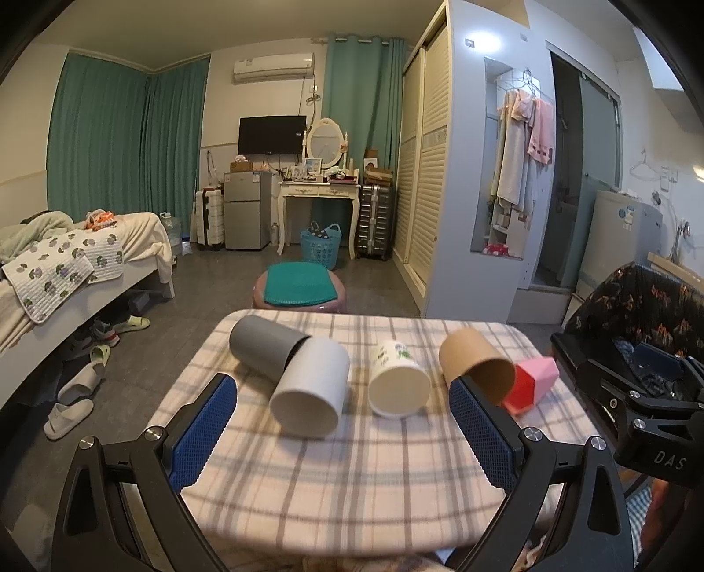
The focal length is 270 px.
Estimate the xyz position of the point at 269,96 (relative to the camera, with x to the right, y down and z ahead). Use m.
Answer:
(-0.782, -2.218, 2.233)

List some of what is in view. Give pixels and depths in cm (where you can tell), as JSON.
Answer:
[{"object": "brown cup", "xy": [475, 365]}, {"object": "bed", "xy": [66, 273]}, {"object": "green cushion", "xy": [299, 286], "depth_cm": 71.8}, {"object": "light grey cup", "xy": [310, 389], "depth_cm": 23.4}, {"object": "white printed cup", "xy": [396, 380], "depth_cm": 27.3}, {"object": "plaid-covered table", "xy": [343, 484], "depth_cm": 20.9}]

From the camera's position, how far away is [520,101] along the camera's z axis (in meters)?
0.891

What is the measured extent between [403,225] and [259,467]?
7.564 feet

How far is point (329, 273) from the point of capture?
33.06 inches

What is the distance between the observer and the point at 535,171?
3.559 ft

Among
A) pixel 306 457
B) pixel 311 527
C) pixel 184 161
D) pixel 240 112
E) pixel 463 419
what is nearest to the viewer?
pixel 463 419

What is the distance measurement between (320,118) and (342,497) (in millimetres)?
3003

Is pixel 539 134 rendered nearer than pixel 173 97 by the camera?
Yes

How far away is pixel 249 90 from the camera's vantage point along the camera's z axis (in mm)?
2196

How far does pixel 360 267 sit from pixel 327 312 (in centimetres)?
176.0

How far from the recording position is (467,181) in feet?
3.941

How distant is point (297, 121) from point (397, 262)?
1.796 m

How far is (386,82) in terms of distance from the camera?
2.127 meters

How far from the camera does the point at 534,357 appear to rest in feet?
1.288

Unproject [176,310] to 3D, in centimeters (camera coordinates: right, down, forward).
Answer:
(-102.6, 5.6, 145.5)

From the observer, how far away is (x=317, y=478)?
0.701 ft

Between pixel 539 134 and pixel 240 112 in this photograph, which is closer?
pixel 539 134
